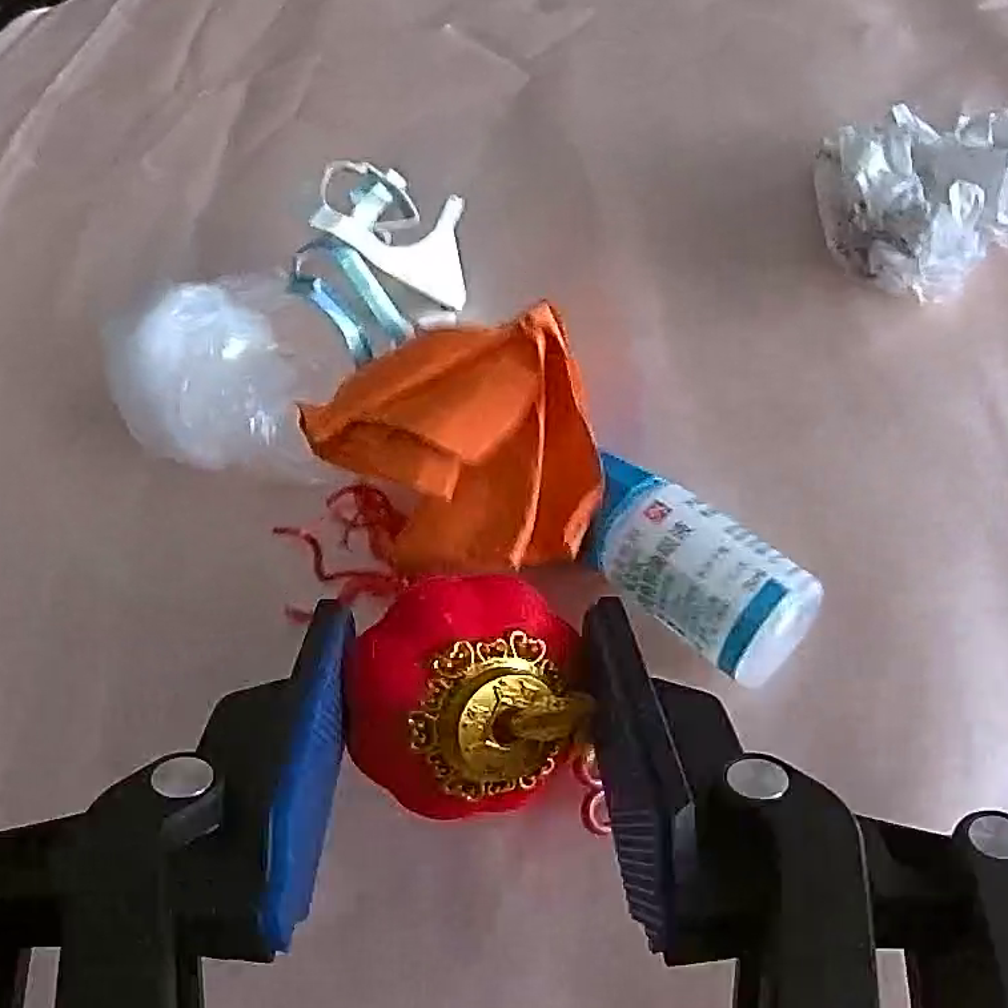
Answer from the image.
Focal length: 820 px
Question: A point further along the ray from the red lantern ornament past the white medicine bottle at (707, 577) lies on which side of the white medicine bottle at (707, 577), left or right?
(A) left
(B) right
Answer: B

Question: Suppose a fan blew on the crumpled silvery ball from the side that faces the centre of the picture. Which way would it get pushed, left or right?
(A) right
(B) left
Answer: A

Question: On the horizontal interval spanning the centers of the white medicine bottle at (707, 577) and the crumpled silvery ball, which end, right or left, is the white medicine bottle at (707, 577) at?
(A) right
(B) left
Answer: B

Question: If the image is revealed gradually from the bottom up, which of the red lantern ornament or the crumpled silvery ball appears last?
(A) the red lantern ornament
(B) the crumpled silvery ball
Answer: B

